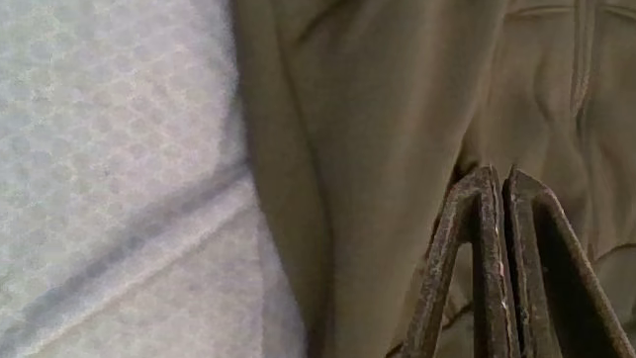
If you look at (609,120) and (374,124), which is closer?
(374,124)

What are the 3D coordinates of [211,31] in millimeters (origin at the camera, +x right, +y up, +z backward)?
(-39, 55, -258)

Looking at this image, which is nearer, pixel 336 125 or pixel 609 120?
pixel 336 125

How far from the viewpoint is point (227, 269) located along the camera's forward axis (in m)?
0.278

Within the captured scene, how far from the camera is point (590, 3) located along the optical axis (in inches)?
13.92

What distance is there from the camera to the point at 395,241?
0.257 metres

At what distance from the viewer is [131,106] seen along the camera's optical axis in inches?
9.76

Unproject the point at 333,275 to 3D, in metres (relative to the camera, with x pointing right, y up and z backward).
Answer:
(0.006, -0.039, -0.260)

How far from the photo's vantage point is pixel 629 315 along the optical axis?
0.438 meters

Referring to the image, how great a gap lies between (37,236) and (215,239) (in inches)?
2.46

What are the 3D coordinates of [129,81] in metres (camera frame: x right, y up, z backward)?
(-0.065, 0.034, -0.246)

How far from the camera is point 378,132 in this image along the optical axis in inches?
9.78

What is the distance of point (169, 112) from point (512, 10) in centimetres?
17.8

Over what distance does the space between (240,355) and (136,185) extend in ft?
0.310

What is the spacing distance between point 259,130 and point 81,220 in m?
0.070

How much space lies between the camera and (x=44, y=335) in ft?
0.793

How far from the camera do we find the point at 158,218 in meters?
0.257

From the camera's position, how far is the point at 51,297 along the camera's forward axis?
0.243 meters

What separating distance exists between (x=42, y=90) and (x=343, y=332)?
137mm

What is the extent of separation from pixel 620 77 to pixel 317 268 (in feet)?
0.780
